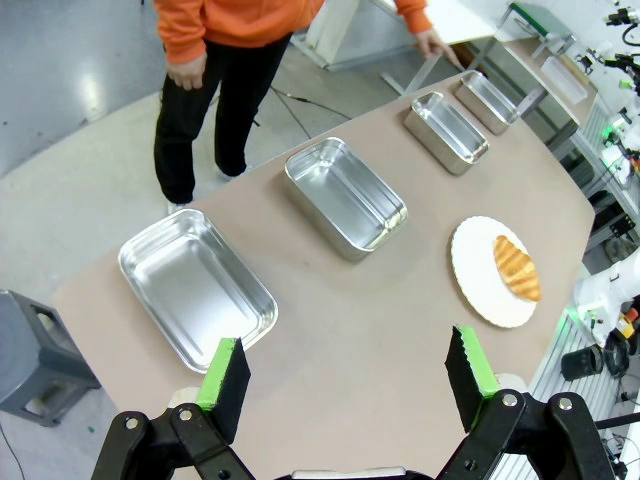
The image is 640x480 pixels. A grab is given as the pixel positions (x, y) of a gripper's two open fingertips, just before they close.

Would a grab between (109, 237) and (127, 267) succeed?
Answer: No

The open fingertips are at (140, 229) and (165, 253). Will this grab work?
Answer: Yes

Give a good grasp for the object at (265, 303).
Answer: [[215, 275], [243, 249]]

